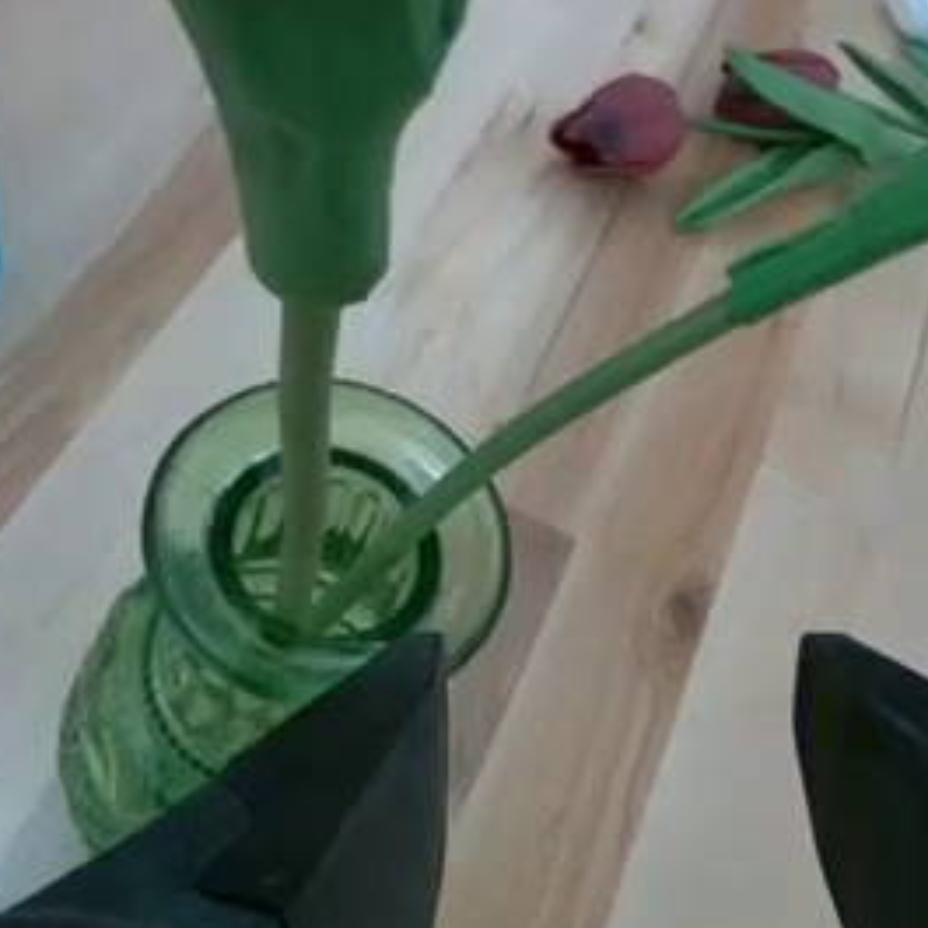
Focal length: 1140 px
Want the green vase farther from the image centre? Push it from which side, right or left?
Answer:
Right.
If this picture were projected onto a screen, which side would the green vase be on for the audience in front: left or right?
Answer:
Left.
